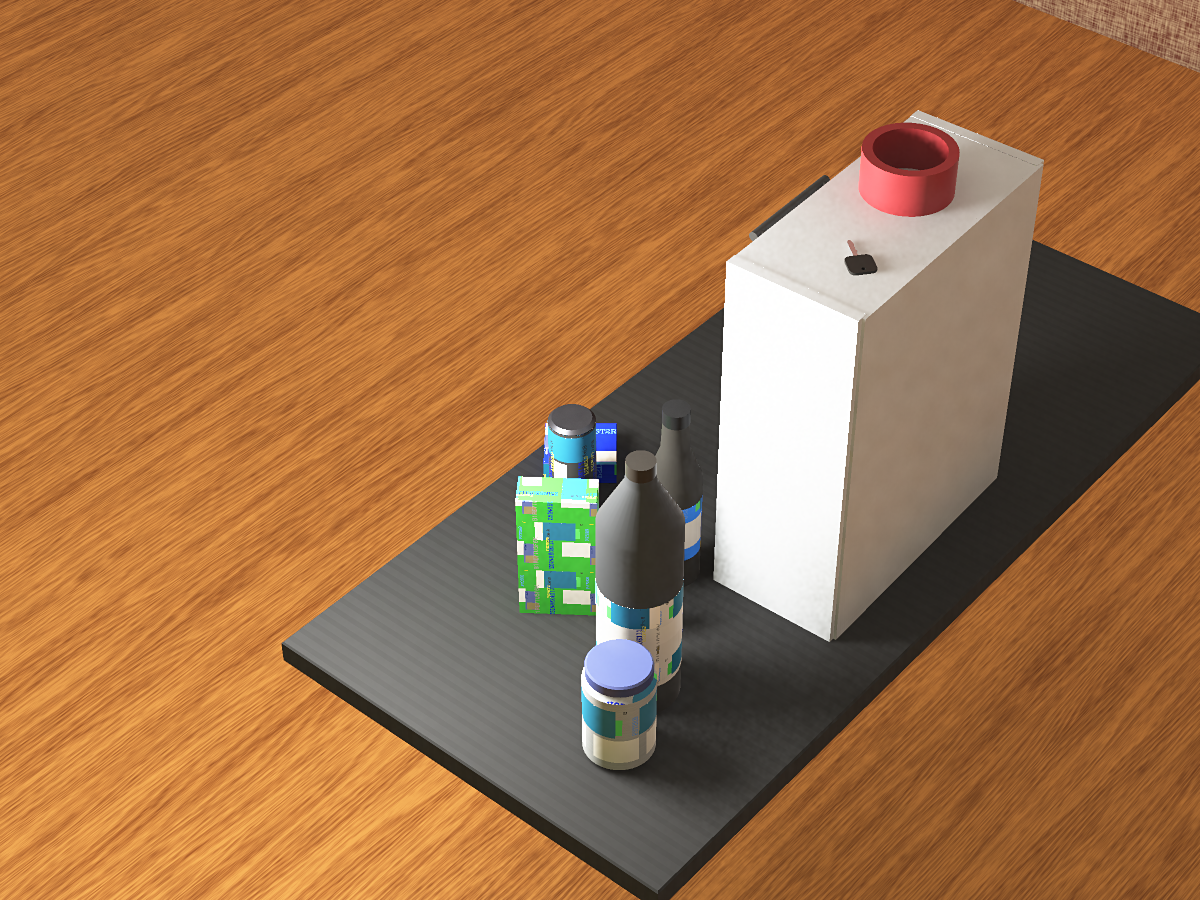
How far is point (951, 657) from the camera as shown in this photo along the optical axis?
3651 mm

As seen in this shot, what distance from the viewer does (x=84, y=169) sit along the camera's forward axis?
471.3 cm

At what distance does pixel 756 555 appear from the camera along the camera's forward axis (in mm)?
2420

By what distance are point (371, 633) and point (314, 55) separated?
9.377 feet

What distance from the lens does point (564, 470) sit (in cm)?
251.0

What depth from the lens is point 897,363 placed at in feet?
7.36

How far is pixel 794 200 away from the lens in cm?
236.2

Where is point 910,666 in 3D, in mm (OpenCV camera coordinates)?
(497, 346, 3636)

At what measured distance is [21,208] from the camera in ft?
15.12

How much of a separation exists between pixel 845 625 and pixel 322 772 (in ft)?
4.23

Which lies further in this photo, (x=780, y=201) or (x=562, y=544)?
(x=780, y=201)

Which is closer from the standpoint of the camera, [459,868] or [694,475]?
[694,475]

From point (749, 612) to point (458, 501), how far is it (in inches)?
60.67

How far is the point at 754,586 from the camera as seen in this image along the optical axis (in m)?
2.45

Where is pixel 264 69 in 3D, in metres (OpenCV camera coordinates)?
(-0.739, -0.838, 5.007)

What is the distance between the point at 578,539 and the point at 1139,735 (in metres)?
1.48

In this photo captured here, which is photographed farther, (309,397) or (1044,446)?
(309,397)
